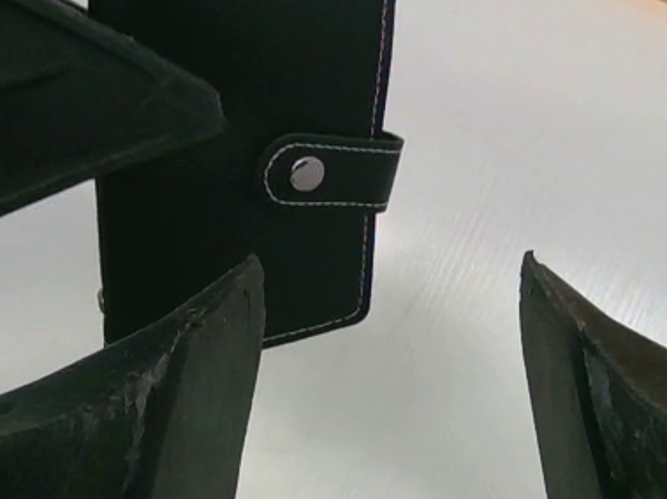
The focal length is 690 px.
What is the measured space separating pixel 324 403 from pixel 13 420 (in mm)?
365

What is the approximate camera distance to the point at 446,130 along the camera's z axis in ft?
1.462

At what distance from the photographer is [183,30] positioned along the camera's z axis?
15.4 centimetres

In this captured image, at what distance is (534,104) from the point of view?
17.39 inches

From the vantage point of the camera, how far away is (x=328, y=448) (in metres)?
0.429

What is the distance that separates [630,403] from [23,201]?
11.9cm

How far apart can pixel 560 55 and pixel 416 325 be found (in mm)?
205

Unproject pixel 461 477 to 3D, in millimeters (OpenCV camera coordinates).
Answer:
(78, 136, 418)

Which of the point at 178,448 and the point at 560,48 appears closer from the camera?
the point at 178,448

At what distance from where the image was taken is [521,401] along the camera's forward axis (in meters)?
0.419

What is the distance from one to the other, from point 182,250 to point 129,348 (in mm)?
79

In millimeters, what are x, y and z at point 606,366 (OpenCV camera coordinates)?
(35, 15, 88)

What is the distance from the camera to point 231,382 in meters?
0.127

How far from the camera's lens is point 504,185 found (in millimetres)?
437

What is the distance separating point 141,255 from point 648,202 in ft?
1.158

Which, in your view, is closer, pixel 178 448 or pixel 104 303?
pixel 178 448

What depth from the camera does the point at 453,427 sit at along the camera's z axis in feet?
1.385

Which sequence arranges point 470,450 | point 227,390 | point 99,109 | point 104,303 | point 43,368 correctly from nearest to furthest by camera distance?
point 227,390
point 99,109
point 104,303
point 470,450
point 43,368

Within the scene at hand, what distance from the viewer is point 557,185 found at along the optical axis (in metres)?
0.433

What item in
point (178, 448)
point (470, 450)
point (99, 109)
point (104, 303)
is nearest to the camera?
point (178, 448)

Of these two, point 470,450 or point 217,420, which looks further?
point 470,450

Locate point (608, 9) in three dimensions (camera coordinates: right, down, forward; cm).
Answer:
(18.8, -16.5, 44.5)

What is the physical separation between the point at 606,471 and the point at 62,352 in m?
0.424
